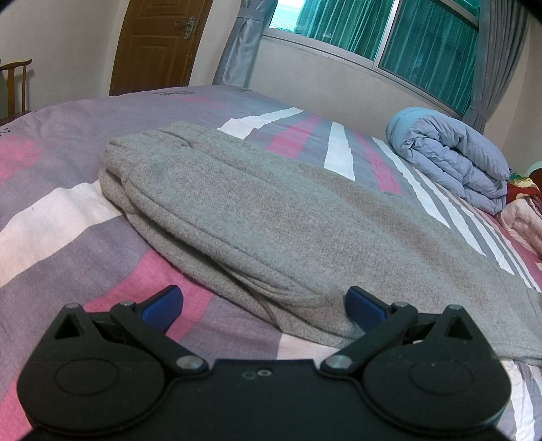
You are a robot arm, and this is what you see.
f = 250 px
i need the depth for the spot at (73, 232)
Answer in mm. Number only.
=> 135
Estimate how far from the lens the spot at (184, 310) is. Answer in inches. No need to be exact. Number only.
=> 5
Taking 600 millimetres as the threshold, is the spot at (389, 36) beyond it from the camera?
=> Yes.
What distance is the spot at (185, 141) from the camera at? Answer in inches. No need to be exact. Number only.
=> 8
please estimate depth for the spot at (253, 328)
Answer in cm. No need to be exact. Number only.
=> 13
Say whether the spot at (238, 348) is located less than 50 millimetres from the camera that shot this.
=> No.
